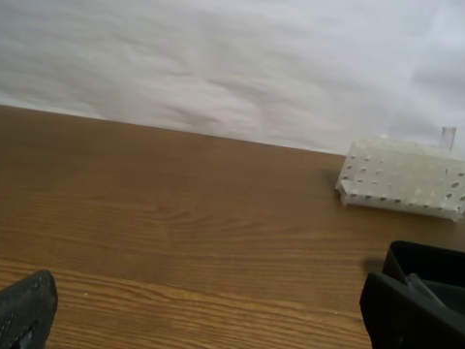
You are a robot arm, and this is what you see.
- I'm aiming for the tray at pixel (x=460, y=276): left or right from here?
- Right
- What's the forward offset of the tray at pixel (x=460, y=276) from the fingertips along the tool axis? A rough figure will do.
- ~20 cm
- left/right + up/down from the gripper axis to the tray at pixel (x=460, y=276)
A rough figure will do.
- 27 cm to the right, 18 cm down
